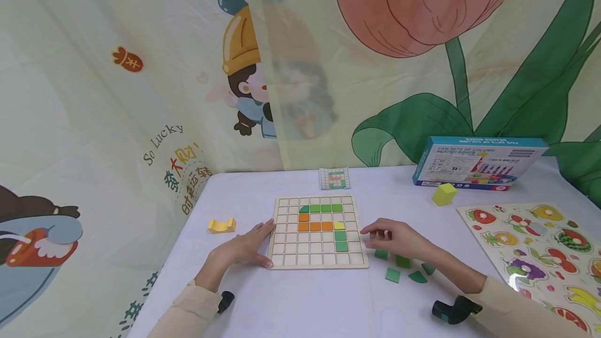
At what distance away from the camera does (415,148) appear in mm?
626

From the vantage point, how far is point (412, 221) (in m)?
0.535

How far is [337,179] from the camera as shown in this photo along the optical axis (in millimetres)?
667

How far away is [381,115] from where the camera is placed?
0.559 metres

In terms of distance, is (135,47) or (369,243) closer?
(369,243)

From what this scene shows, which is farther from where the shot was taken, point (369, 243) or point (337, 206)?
point (337, 206)

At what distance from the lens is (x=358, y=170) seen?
0.685 m

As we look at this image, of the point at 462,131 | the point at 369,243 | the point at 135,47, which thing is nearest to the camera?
the point at 369,243

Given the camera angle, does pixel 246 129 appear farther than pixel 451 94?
Yes

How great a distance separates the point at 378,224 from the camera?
0.463 meters

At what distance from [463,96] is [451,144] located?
0.414 feet

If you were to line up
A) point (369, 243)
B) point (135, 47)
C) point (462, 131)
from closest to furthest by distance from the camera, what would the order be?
point (369, 243) < point (135, 47) < point (462, 131)

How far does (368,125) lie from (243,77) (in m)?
0.340

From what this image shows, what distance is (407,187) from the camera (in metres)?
0.622

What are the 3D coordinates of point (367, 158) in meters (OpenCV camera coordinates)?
(0.199, -0.038, 0.665)

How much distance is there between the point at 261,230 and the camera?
50.4 cm

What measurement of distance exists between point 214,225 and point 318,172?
34.0 cm

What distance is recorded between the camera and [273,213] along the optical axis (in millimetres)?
596

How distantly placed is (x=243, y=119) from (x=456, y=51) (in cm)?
50.6

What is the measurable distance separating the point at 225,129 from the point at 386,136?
445 millimetres

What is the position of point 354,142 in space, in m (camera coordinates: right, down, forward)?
(0.149, -0.085, 0.629)

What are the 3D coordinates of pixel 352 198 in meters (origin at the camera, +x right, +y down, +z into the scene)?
(0.140, 0.087, 0.607)

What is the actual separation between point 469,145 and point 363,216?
11.81 inches
